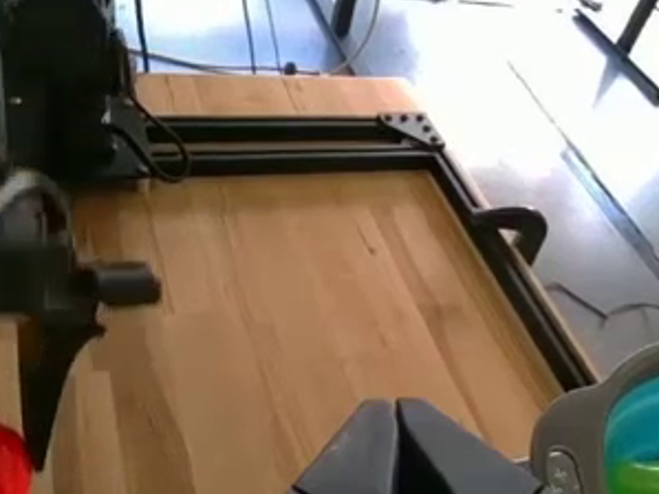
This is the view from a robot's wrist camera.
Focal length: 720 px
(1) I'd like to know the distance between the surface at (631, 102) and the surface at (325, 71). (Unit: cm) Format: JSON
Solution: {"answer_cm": 136.0}
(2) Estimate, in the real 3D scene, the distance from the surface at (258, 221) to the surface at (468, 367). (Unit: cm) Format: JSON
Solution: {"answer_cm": 23.6}
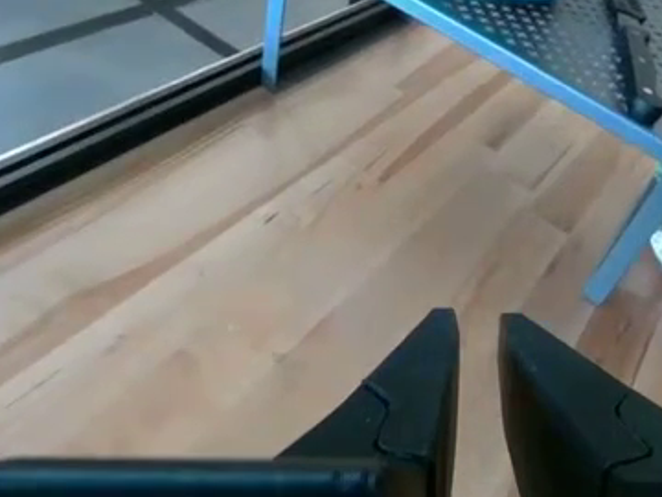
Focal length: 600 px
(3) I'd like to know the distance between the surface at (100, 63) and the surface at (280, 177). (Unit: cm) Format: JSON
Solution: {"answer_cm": 170.3}
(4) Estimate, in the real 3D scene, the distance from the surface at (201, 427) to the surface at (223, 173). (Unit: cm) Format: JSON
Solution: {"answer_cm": 18.6}
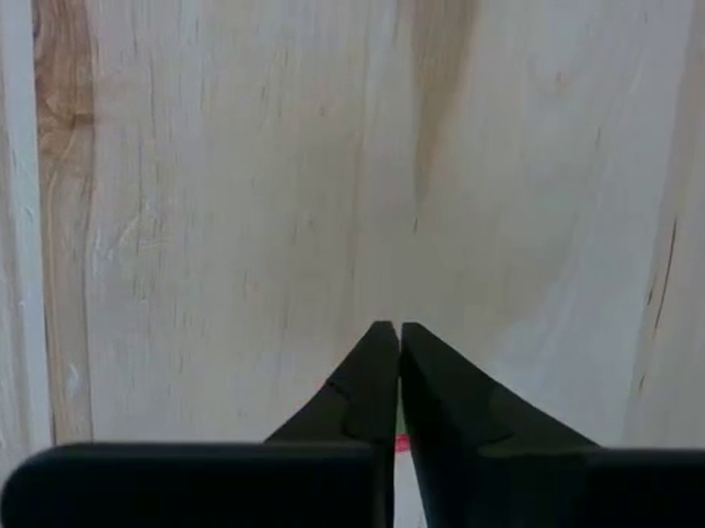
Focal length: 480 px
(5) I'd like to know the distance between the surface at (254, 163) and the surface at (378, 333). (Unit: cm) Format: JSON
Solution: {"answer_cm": 6.2}
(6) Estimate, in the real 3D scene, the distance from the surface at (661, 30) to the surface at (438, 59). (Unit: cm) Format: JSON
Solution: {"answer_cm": 6.3}
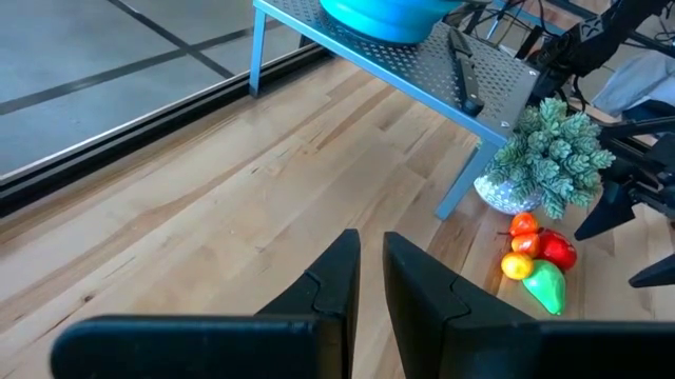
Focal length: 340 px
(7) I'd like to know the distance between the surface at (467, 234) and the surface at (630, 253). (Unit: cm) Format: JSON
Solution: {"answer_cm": 25.7}
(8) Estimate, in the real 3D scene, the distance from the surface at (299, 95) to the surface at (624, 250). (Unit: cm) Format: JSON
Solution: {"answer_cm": 51.8}
